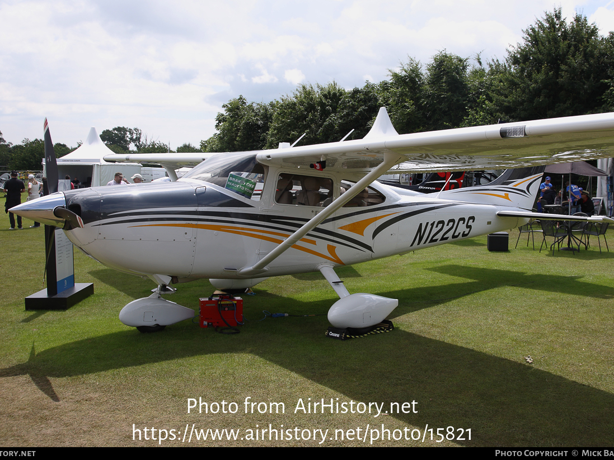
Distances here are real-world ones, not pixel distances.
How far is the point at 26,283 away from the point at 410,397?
7.20 meters

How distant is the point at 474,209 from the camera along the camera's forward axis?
751 cm

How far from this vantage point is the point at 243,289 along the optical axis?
24.2 ft

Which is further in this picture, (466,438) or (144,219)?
(144,219)

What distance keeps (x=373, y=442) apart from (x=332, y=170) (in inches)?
144

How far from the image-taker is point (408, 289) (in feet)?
24.8

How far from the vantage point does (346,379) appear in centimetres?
405

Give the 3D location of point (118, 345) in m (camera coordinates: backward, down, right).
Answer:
(-4.81, 1.32, -2.14)

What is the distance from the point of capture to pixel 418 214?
6778mm

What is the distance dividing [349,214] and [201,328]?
2555 millimetres

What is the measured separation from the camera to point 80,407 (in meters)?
3.46

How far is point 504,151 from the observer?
14.4ft

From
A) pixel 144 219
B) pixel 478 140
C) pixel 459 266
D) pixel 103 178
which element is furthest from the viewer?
pixel 103 178

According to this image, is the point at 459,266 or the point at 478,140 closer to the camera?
the point at 478,140

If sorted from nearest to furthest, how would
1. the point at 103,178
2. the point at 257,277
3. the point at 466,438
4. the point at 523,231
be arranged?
the point at 466,438 → the point at 257,277 → the point at 523,231 → the point at 103,178

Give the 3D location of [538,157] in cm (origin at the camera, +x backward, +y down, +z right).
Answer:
(-483, -81, 261)

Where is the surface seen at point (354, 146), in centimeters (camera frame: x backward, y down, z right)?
(-453, -89, 50)

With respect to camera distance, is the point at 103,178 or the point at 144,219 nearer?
the point at 144,219

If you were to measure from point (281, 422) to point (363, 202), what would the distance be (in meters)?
3.67

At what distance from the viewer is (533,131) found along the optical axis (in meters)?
3.41

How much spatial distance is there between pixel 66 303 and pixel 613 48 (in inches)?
919

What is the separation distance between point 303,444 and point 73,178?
98.3ft

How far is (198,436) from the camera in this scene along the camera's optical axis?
10.1 feet
